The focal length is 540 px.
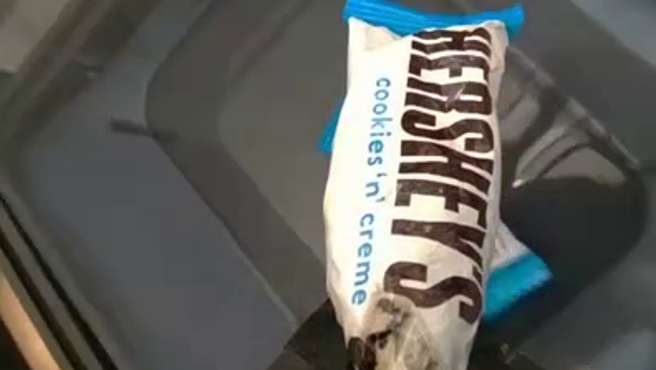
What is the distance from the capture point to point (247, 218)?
0.21 m

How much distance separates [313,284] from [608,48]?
12.5 cm

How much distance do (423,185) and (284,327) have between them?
5.34 inches

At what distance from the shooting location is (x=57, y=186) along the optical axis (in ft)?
0.78

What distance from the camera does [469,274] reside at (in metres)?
0.07

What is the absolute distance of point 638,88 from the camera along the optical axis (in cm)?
16.5

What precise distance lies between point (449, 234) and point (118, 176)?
7.26 inches

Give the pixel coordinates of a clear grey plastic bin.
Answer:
[176, 131]

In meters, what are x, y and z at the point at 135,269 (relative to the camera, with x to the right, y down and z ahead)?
(-0.080, 0.035, 0.220)

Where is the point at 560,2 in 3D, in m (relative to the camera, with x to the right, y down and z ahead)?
(0.075, -0.058, 0.175)

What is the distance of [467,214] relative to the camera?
0.256ft

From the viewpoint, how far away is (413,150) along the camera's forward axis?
8.2 cm

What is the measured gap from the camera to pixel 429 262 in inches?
2.95

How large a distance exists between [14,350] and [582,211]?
0.24 m

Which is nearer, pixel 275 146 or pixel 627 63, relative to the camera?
pixel 627 63

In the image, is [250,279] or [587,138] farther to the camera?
[250,279]

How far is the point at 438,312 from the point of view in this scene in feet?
0.24

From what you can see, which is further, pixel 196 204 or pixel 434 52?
pixel 196 204
